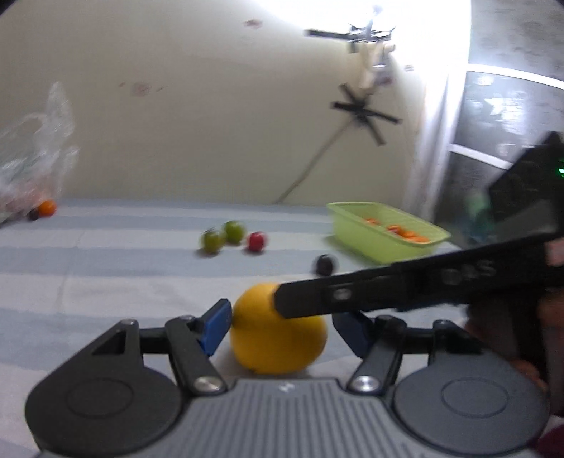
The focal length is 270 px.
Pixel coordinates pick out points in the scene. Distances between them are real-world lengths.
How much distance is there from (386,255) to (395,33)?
64.0cm

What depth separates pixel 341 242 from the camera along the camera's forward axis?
1.369 feet

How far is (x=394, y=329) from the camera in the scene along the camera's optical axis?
87mm

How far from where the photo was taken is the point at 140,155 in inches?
17.63

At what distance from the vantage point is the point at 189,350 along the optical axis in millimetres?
76

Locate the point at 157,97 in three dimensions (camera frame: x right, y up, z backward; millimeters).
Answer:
(-233, 248, -420)

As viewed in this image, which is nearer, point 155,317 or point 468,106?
point 155,317

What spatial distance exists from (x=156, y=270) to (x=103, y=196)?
314mm

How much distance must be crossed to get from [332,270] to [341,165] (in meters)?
0.408

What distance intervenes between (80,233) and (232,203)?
1.041ft

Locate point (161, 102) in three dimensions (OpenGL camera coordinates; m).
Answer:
(-0.225, 0.239, -0.427)

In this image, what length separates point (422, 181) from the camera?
0.733 metres

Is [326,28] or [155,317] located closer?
[155,317]

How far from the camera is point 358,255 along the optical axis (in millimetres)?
378

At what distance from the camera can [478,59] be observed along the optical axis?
51.1 centimetres

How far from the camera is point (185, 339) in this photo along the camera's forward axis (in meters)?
0.084

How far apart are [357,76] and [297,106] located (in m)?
0.184

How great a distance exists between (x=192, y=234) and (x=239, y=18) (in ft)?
1.439

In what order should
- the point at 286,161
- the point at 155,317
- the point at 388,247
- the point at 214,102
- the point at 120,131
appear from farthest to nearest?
the point at 286,161 > the point at 214,102 > the point at 120,131 > the point at 388,247 > the point at 155,317

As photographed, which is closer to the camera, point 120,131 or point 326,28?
point 120,131

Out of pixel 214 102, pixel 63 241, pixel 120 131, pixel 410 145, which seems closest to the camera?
pixel 63 241

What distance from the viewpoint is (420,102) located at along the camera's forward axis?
2.195ft

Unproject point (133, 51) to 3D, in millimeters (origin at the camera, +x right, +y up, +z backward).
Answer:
(-277, 334, -359)
